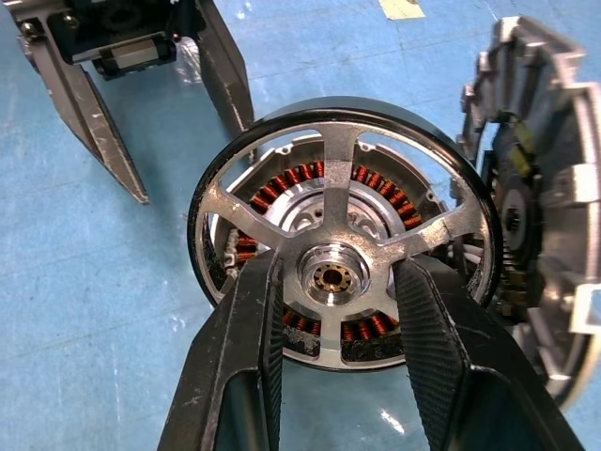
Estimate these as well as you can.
Q: Depth to the spoked rotor at x=342, y=202, please. (in cm) Tell me briefly.
A: The distance between the lens and the spoked rotor at x=342, y=202 is 9.4 cm.
Q: Depth to the point at x=208, y=245, please. (in cm) Tell me briefly.
A: The distance between the lens and the point at x=208, y=245 is 11.1 cm.
Q: Depth to the point at x=521, y=18, please. (in cm) Tell me briefly.
A: The distance between the lens and the point at x=521, y=18 is 8.9 cm.
Q: Depth to the point at x=448, y=214, please. (in cm) Tell me briefly.
A: The distance between the lens and the point at x=448, y=214 is 9.4 cm.
Q: Depth to the point at x=161, y=202, please. (in cm) Tell me briefly.
A: The distance between the lens and the point at x=161, y=202 is 18.1 cm.
Q: Depth to the point at x=536, y=237, please. (in cm) Tell me briefly.
A: The distance between the lens and the point at x=536, y=237 is 8.4 cm.
Q: Where along the depth axis is the point at x=577, y=366, counting from the camera? (in cm) Tell me briefly.
A: The range from the camera to the point at x=577, y=366 is 6.8 cm.
